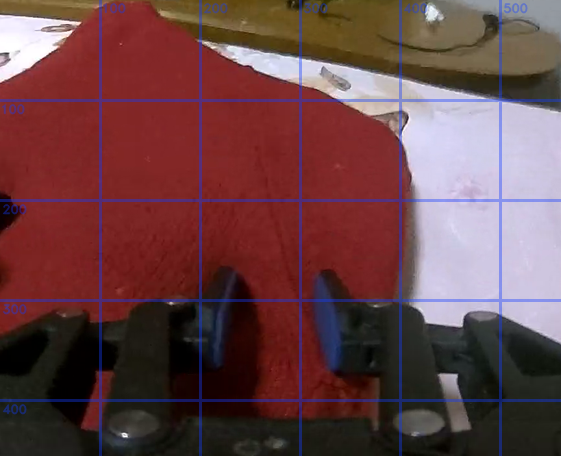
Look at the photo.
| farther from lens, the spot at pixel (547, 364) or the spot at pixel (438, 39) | spot at pixel (438, 39) |
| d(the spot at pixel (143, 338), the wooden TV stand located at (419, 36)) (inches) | 30 |
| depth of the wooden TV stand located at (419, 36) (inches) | 28 |
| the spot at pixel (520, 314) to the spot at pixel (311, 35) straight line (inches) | 22 |
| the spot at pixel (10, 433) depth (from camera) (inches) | 2 |
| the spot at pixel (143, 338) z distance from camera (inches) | 3 |
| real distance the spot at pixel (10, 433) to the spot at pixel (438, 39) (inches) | 32 |
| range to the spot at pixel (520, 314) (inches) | 8 |
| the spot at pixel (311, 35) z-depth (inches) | 26 |
